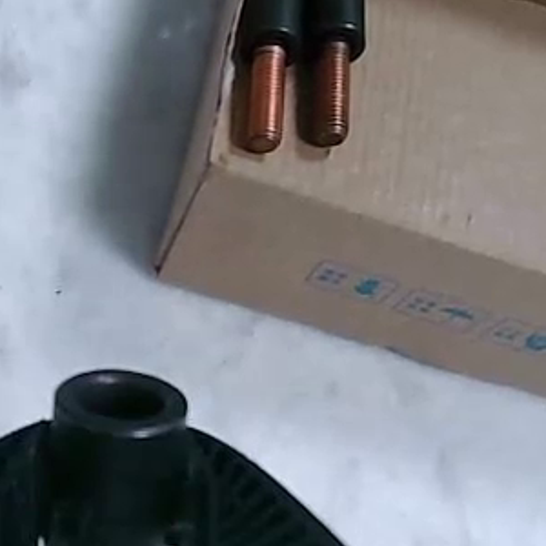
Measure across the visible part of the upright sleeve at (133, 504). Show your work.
Actual size ≈ 2.2 cm
Opposite edges: (47, 502), (188, 506)
Apparent size = √((188 − 47)² + (506 − 502)²) = 141 px
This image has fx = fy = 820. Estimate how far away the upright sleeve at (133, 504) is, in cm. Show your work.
Distance from the camera = focal length × actual size ÷ apparent size = 820 × 2.2 ÷ 141 = 12.8 cm
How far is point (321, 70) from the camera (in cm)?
23.2
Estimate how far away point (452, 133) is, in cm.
24.8
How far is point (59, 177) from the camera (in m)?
0.22
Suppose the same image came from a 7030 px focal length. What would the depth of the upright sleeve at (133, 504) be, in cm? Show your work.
Distance from the camera = focal length × actual size ÷ apparent size = 7030 × 2.2 ÷ 141 = 109.7 cm
